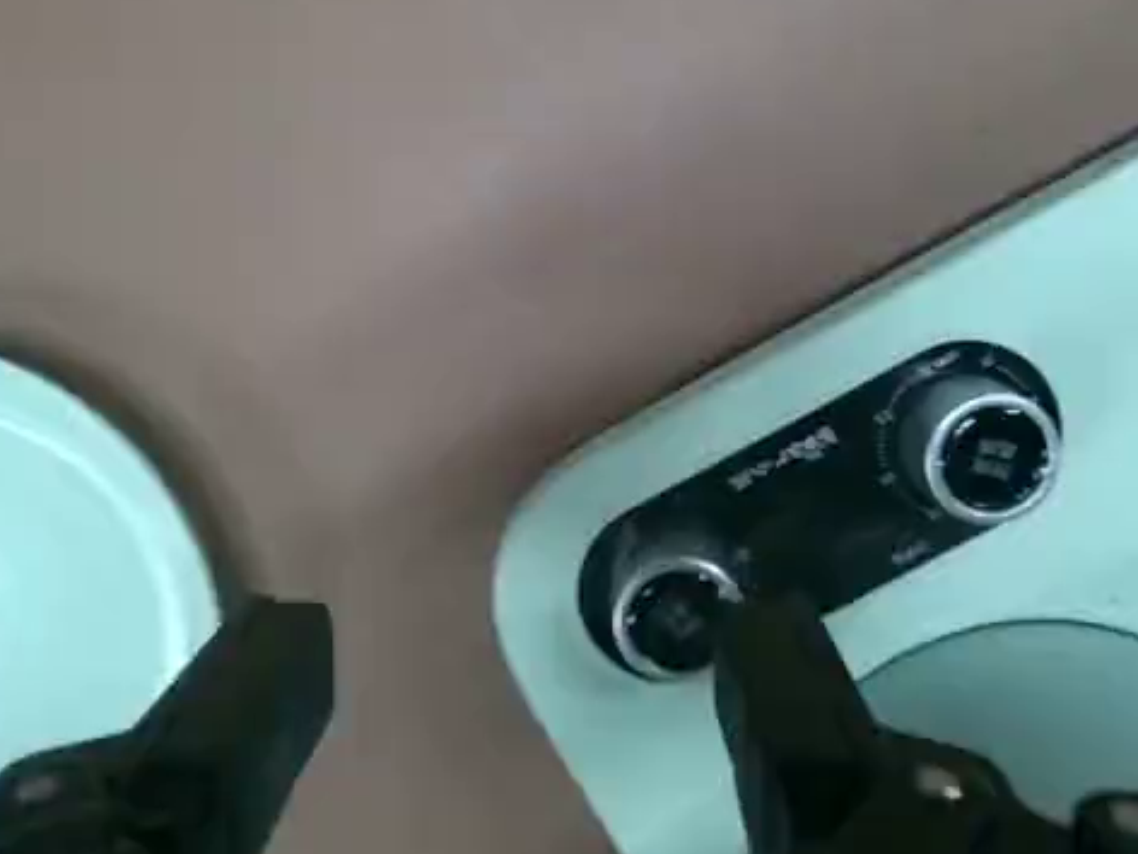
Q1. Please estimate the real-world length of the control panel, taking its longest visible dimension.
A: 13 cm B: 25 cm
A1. A: 13 cm

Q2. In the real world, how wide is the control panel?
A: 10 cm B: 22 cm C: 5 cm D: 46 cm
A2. C: 5 cm

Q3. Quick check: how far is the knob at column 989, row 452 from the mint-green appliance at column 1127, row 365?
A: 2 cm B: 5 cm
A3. B: 5 cm

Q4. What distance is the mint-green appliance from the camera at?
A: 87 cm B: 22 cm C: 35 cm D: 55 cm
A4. B: 22 cm

